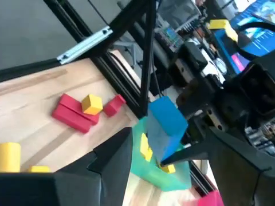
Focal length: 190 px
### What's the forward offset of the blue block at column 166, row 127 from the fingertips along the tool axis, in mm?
16 millimetres

